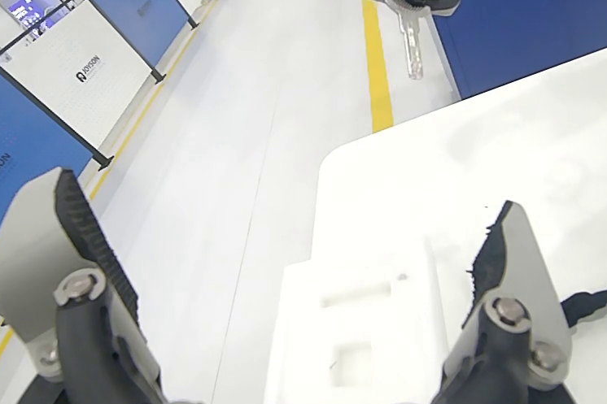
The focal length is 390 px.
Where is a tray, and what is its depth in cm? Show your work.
Position in the image: (302, 332)
Opposite edges: (271, 354), (443, 325)
Apparent size = √((443 - 271)² + (354 - 325)²) = 174 px
Real size ≈ 20.5 cm
Distance from the camera = focal length · real size / apparent size = 390 · 20.5 / 174 = 45.9 cm
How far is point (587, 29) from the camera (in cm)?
107.5
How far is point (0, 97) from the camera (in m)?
2.84
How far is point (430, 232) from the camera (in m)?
0.52
